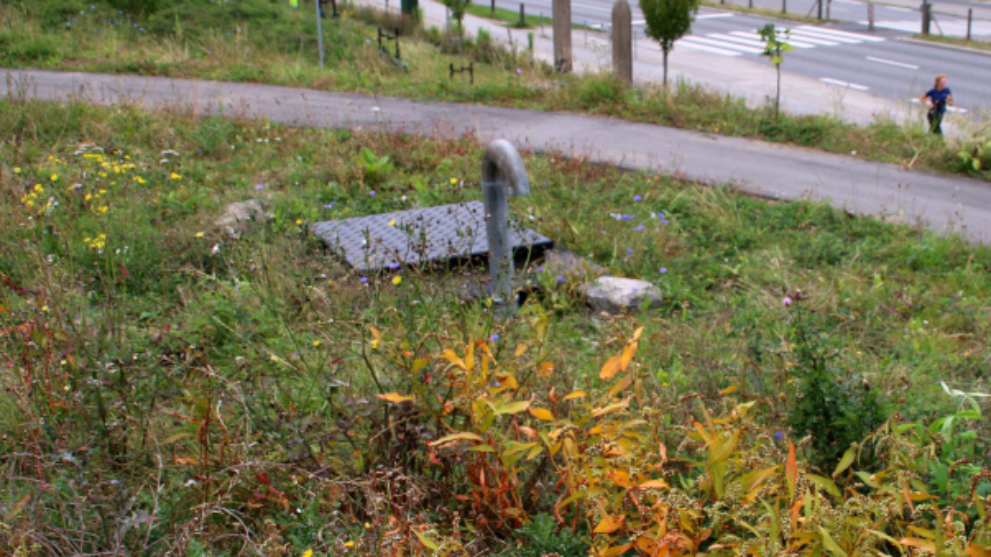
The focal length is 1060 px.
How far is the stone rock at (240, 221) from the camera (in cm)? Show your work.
Endpoints: (218, 229), (262, 202)
Real span ≈ 34.0 cm
Span in pixels = sqrt((262 - 218)^2 + (229 - 202)^2) = 52 px
Depth = focal length * real span / span in pixels = 1060 * 34.0 / 52 = 693.1 cm
